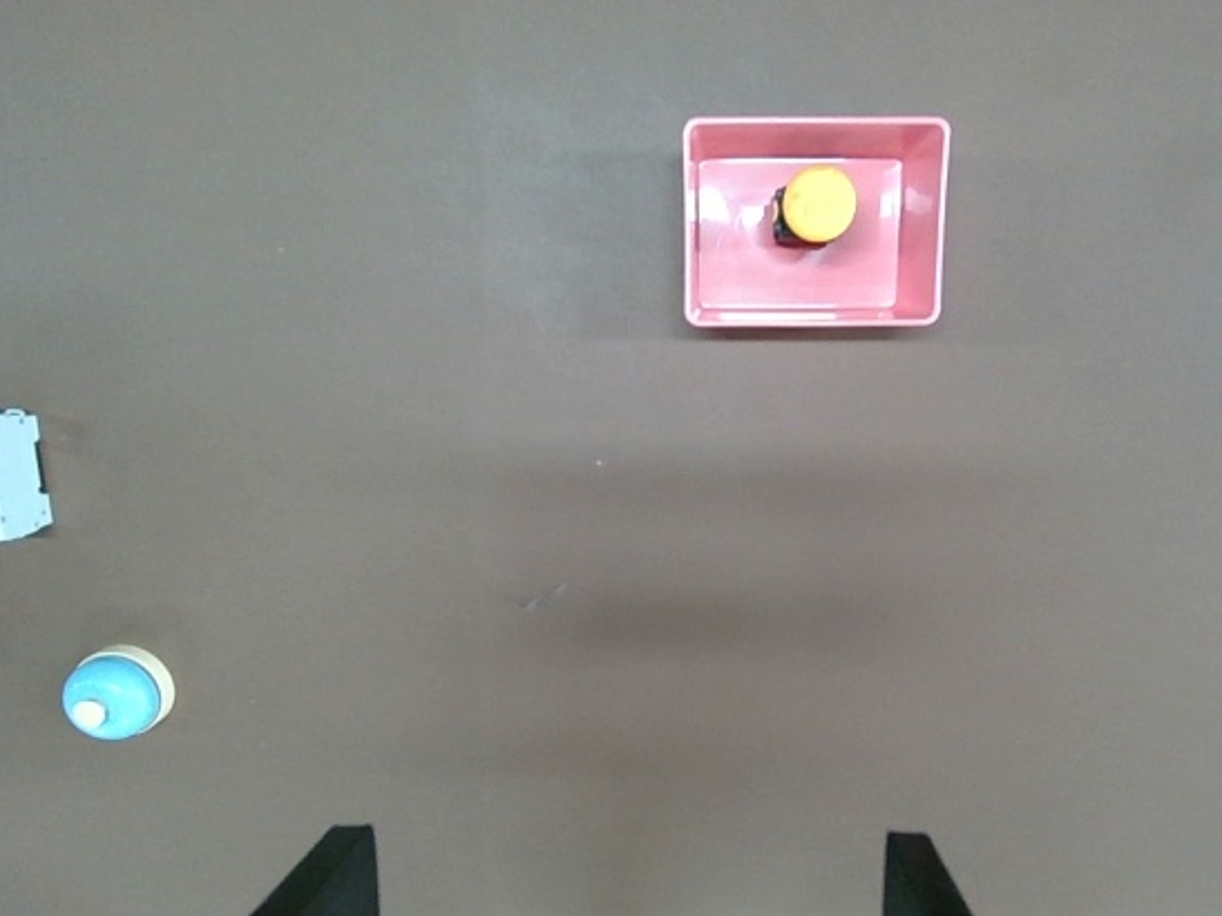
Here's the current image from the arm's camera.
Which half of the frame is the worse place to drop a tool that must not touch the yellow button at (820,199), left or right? right
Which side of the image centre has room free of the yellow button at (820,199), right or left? left
